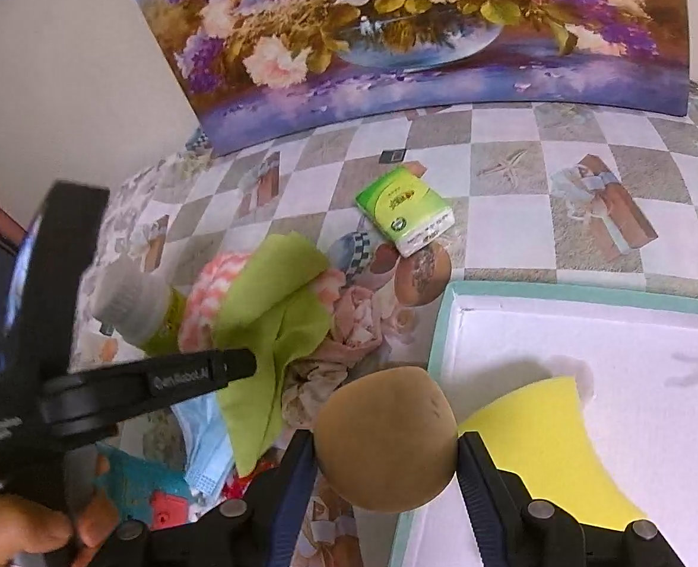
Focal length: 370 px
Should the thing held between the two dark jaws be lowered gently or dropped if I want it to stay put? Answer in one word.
Gently

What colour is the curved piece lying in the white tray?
Bright yellow

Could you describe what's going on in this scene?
A dark gripper holds a rounded tan object above a table covered with a checked, beach-themed cloth. A pile of crumpled fabrics and other items sits to the left, and a white tray with a teal rim is on the right. A small green packet lies further back, in front of a painting of flowers.

Give the depth of the tan sponge ball located at (388, 435) relative to the camera. No need to be exact.
102 mm

Please tell me the depth of point (414, 486) as seen from the camera. No need to be exact.
97 mm

What depth does the camera see point (452, 268) at? No need to be exact.
238 mm

What distance separates the tan sponge ball located at (388, 435) from point (452, 268)? No need to be exact.
158 mm

